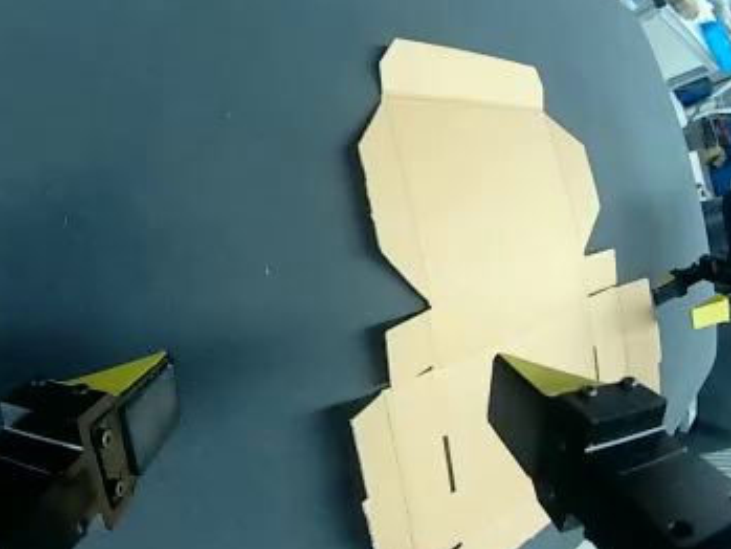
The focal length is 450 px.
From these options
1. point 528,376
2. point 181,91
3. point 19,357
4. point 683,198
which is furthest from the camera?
point 683,198

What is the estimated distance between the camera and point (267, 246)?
224 millimetres

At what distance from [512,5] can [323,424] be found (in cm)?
42.7

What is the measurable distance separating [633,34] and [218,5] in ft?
2.399

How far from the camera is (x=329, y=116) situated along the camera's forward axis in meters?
0.251

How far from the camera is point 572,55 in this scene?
432 mm

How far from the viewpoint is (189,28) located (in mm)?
208

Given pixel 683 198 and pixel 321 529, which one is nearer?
pixel 321 529

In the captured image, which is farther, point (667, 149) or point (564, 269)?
point (667, 149)

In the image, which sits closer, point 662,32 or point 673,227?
point 673,227

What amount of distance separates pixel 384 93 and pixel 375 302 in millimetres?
137

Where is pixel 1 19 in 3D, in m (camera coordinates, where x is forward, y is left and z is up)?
(0.147, 0.199, 0.131)

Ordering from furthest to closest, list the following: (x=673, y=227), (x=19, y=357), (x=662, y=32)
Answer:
(x=662, y=32) > (x=673, y=227) > (x=19, y=357)

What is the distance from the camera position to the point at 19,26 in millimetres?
154

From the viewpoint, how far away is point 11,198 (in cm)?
15.6

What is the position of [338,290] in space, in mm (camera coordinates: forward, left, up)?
(243, 15, -9)

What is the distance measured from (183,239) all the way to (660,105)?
2.504ft

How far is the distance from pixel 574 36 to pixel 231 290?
50.1 cm

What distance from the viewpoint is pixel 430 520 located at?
0.862 feet

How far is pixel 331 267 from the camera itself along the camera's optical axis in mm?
243

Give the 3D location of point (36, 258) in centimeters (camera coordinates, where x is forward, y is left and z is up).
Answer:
(16.2, 15.0, 0.2)

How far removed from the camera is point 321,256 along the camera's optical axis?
9.44 inches

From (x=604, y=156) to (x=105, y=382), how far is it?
19.58 inches
